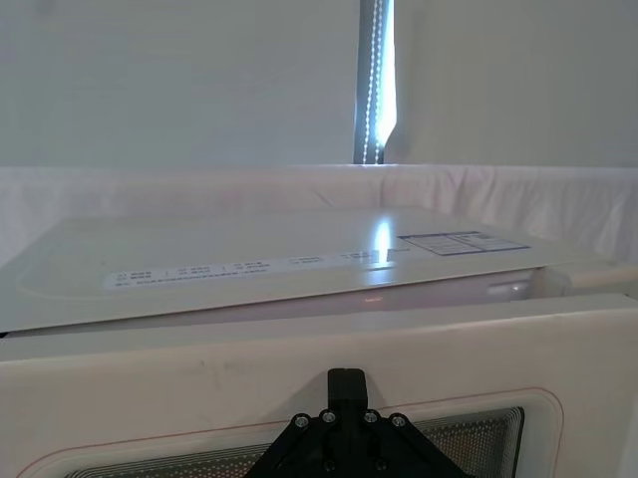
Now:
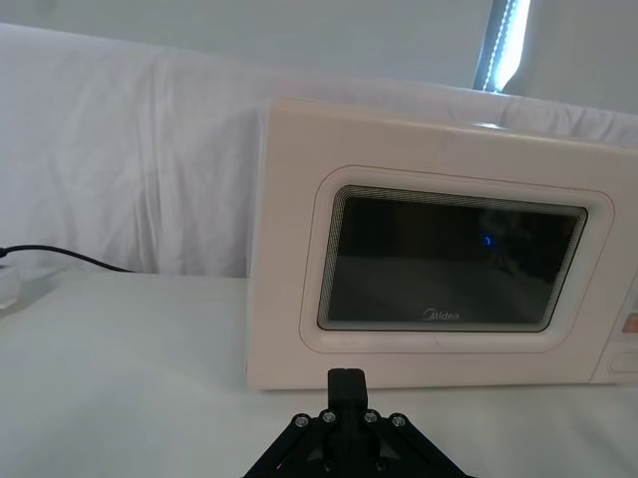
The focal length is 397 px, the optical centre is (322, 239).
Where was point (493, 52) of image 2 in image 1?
[367, 110]
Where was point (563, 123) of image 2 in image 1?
[447, 188]
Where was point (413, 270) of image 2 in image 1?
out of view
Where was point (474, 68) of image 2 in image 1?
[351, 128]
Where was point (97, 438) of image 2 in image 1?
out of view
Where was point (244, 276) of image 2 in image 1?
hidden
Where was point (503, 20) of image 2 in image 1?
[372, 77]
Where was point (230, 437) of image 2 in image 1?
out of view
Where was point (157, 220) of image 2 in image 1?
out of view
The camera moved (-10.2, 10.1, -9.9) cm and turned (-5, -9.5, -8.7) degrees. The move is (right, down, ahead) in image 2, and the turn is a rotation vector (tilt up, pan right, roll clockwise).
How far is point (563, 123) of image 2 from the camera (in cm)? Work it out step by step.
In image 1: (447, 188)
Lens distortion: small
Without the rotation = (447, 188) rotated by (5, 9.5, 8.7) degrees = (536, 174)
Shift in y = 174 - 123 = 51 px
Pixels from centre = 174 - 239 = -65 px
Depth = (focal length × move down - pixels from centre × move ahead) / shift = (397 × 10.1 - (-65) × (-9.9)) / 51 = (4009.7 - 643.5) / 51 = 3366.2 / 51 = 66.0 cm
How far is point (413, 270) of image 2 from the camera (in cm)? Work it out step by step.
In image 1: out of view, so can't triangulate
Estimated depth ≈ 32.6 cm
